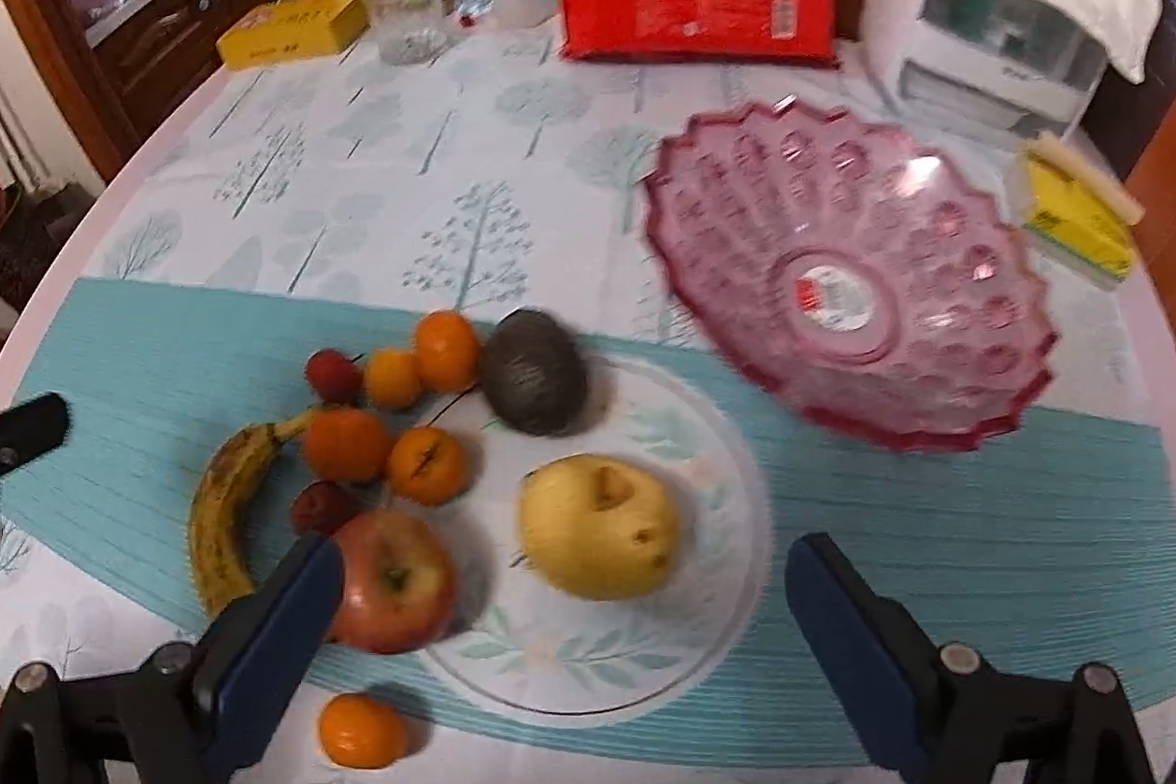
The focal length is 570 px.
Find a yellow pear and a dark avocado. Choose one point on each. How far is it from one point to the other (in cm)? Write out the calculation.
Yellow pear: at (600, 527), depth ~ 22.4 cm
Dark avocado: at (532, 373), depth ~ 27.1 cm
Gap across the image ~ 6.9 cm
Depth gap = 27.1 - 22.4 = 4.7 cm
Total distance = sqrt(gap across the image**2 + depth gap**2) = sqrt(6.9**2 + 4.7**2) = 8.3 cm
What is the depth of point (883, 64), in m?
0.451
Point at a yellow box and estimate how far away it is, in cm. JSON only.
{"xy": [292, 29], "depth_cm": 52.2}
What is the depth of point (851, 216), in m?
0.371
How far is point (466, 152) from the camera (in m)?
0.433
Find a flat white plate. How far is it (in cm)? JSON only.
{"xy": [684, 630], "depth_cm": 25.3}
